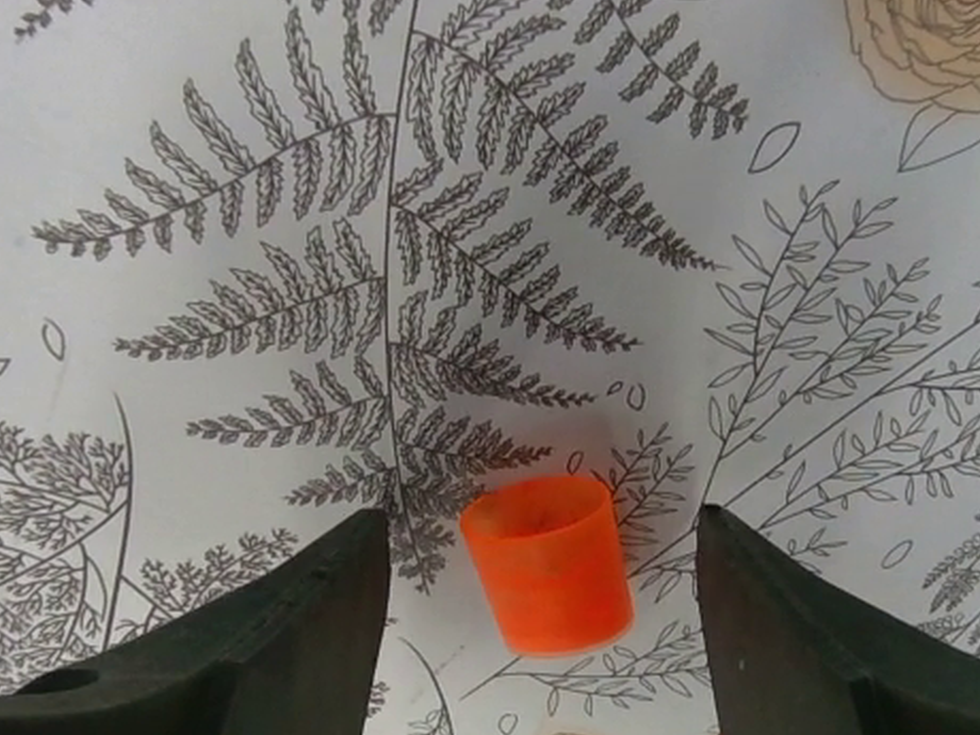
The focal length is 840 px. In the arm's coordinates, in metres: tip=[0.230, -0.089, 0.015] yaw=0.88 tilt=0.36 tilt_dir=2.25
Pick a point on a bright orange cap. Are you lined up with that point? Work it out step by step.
Bright orange cap: at (542, 535)
Spot straight below the gripper: (542, 530)
Error right in the image: about -0.001 m
Error up in the image: about 0.004 m
Image right, in the arm's axes = (cos(yaw), sin(yaw)) = (cos(0.88), sin(0.88)) = (0.637, 0.771)
Image up, in the arm's axes = (-sin(yaw), cos(yaw)) = (-0.771, 0.637)
Move = error right * image right + error up * image up = -0.001 * (0.637, 0.771) + 0.004 * (-0.771, 0.637) = (-0.004, 0.002) m
New position = tip + move = (0.230, -0.089) + (-0.004, 0.002) = (0.226, -0.087) m
Distance to move = sqrt((-0.004)^2 + 0.002^2) = 0.004 m
Lined up (within 0.02 m)? 0.004 < 0.02, so yes
